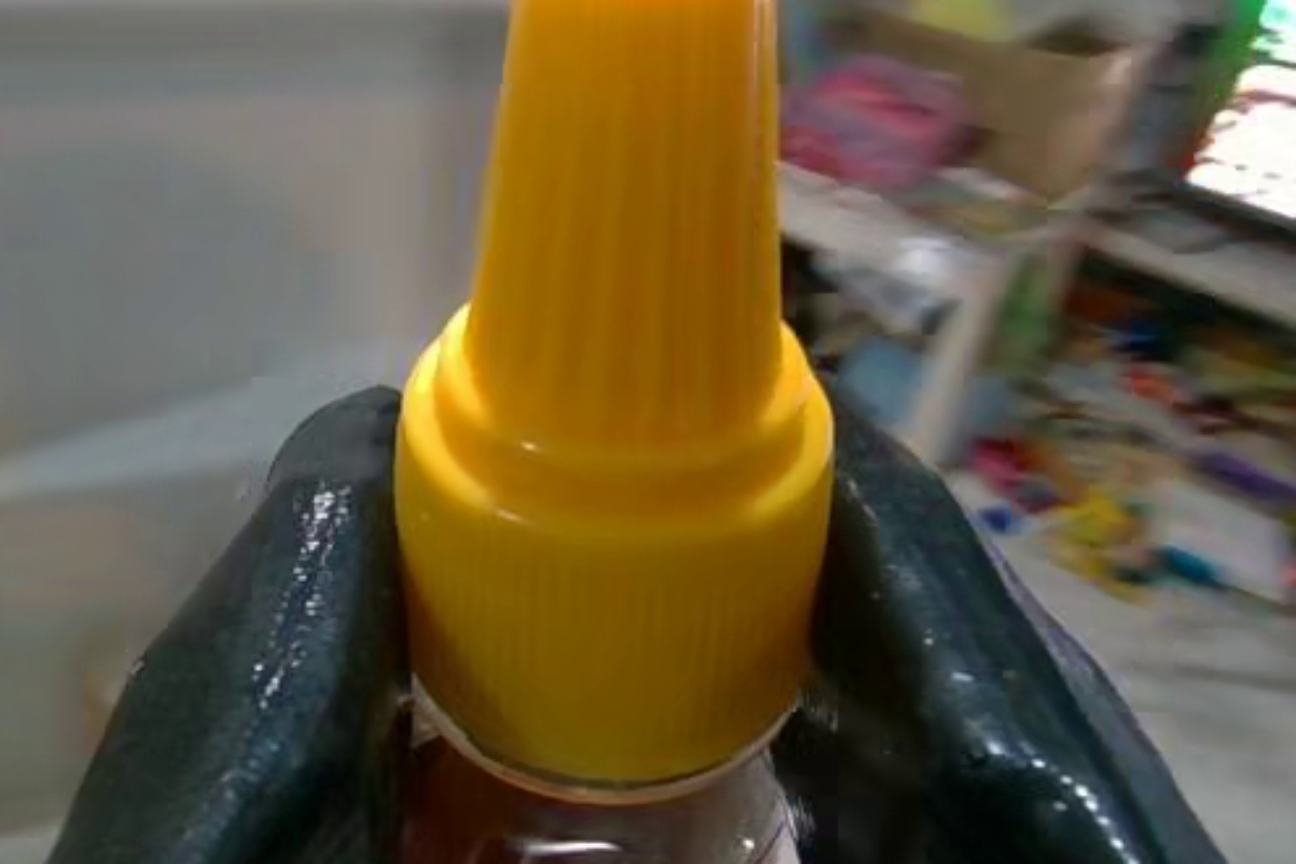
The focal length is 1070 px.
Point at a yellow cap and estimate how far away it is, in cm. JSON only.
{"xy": [616, 435], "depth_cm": 6.0}
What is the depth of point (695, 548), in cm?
6.2
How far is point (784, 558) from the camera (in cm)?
6.5
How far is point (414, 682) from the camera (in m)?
0.071
